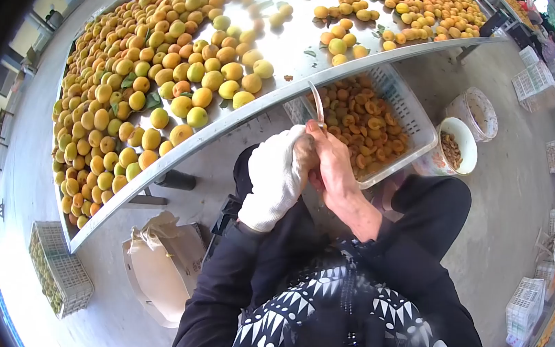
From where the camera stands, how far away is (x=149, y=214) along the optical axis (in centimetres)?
88.2

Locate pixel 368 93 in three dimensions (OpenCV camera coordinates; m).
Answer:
(0.322, -0.295, 0.677)

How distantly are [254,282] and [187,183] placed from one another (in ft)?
1.652

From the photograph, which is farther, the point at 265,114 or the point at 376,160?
the point at 265,114

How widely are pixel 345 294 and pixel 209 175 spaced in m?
0.690

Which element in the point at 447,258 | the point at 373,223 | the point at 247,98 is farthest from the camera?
the point at 447,258

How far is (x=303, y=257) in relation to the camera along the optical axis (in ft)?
1.279

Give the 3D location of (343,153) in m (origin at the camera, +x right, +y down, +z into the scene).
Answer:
(0.088, -0.027, 0.274)

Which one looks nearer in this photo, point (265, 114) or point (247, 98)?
point (247, 98)

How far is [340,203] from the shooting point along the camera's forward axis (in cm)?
26.2

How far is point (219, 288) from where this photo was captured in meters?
0.264

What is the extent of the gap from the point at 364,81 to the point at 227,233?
0.733 meters

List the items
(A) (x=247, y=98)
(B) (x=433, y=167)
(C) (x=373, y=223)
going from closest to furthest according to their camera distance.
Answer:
(C) (x=373, y=223), (A) (x=247, y=98), (B) (x=433, y=167)

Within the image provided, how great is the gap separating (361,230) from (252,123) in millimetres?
674

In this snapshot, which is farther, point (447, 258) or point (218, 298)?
point (447, 258)

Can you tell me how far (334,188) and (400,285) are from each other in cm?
17.6

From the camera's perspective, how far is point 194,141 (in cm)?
36.0

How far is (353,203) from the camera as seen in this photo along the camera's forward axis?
0.255 metres

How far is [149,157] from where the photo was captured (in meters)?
0.383

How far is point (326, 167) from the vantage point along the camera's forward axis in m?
0.262

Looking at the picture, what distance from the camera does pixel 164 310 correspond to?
0.484 meters

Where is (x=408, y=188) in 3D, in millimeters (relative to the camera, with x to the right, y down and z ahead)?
(377, 37, 531)

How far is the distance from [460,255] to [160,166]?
1245 millimetres
